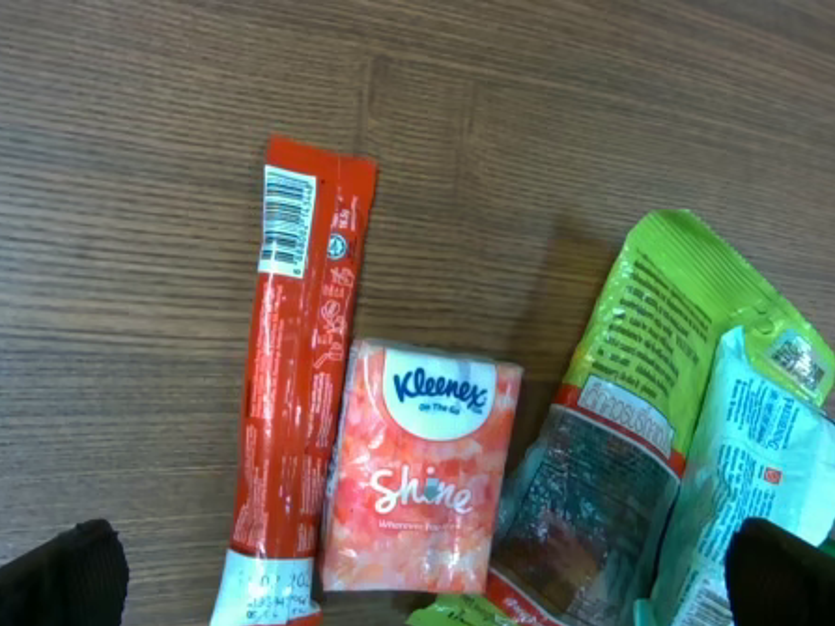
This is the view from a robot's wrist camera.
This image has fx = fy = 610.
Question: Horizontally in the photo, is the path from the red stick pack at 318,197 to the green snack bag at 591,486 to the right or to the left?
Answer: right

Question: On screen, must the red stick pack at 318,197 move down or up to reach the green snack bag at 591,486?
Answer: down

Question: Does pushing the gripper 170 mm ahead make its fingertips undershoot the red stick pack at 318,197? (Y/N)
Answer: N

